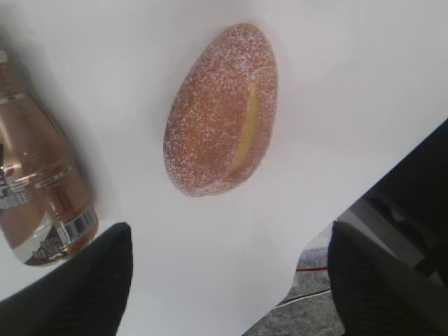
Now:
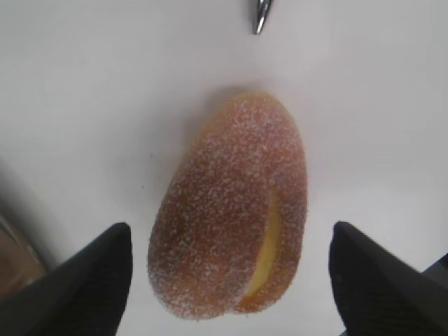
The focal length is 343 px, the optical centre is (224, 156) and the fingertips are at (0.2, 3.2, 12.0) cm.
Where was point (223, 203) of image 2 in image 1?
[220, 84]
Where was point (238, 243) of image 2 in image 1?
[229, 113]
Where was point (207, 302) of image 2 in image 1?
[206, 160]
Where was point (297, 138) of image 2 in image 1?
[271, 52]
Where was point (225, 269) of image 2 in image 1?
[219, 132]
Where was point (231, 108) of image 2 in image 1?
[227, 29]
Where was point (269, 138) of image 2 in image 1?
[252, 49]
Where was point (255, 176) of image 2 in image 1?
[241, 70]
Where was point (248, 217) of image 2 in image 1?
[236, 95]
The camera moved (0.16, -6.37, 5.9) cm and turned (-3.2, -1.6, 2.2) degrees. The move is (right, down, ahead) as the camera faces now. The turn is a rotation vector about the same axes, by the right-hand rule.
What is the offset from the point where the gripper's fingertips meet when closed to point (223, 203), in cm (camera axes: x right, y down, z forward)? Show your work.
Same point in image 1: (220, 84)
Lens distortion: small
With the camera's turn undone = (220, 84) rotated by (3.2, 1.6, -2.2) degrees = (226, 64)
Shift in y = 64 - 203 = -139 px
Pixels from centre = 64 - 156 = -92 px
Depth = (focal length * move down - pixels from centre * move ahead) / shift = (343 * (-6.37) - (-92) * 5.9) / (-139) = (-2184.91 - (-542.8)) / (-139) = -1642.11 / (-139) = 11.8 cm
Right of the camera = (x - centre x) * depth / focal length = (223 - 224) * 11.8 / 343 = 0.0 cm
Down from the camera = (y - centre y) * depth / focal length = (203 - 156) * 11.8 / 343 = 1.6 cm
From the fingertips = (right, down, depth) - fingertips = (0.0, 1.6, 11.8) - (0.2, 3.2, 12.0) = (-0.2, -1.6, -0.2) cm
If I closed now, would that point be between the fingertips? maybe
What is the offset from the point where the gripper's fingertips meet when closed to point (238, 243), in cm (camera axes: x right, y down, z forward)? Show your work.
Same point in image 1: (229, 113)
Lens distortion: small
With the camera's turn undone = (229, 113) rotated by (3.2, 1.6, -2.2) degrees = (237, 93)
Shift in y = 93 - 243 = -150 px
Pixels from centre = 93 - 156 = -63 px
Depth = (focal length * move down - pixels from centre * move ahead) / shift = (343 * (-6.37) - (-63) * 5.9) / (-150) = (-2184.91 - (-371.7)) / (-150) = -1813.21 / (-150) = 12.1 cm
Right of the camera = (x - centre x) * depth / focal length = (238 - 224) * 12.1 / 343 = 0.5 cm
Down from the camera = (y - centre y) * depth / focal length = (243 - 156) * 12.1 / 343 = 3.1 cm
From the fingertips = (right, down, depth) - fingertips = (0.5, 3.1, 12.1) - (0.2, 3.2, 12.0) = (0.3, -0.1, 0.1) cm
If I closed now, would that point be between the fingertips? yes
